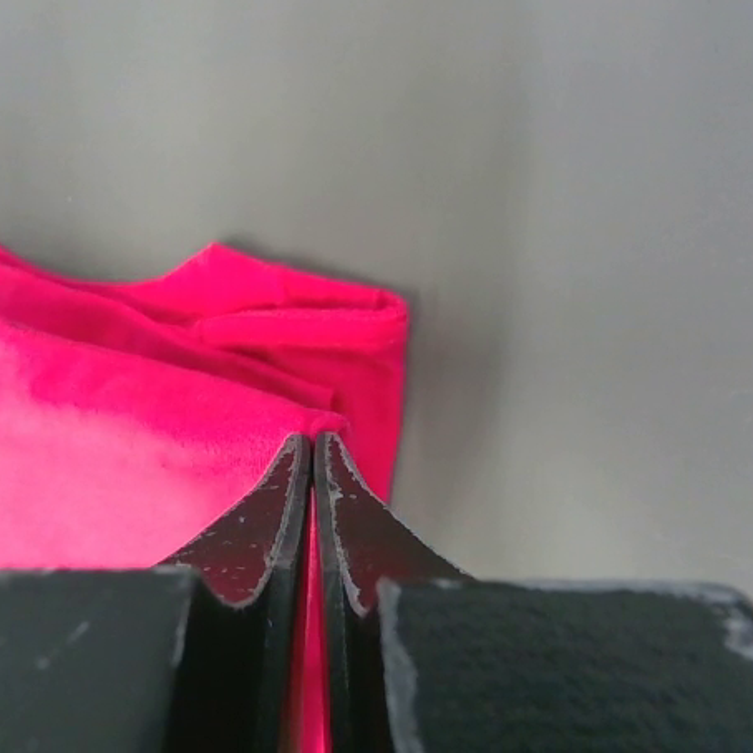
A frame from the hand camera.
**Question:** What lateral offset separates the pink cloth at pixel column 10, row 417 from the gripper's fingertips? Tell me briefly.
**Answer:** Roughly 94 millimeters to the left.

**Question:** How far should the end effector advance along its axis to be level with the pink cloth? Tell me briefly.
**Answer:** Around 34 millimeters to go.

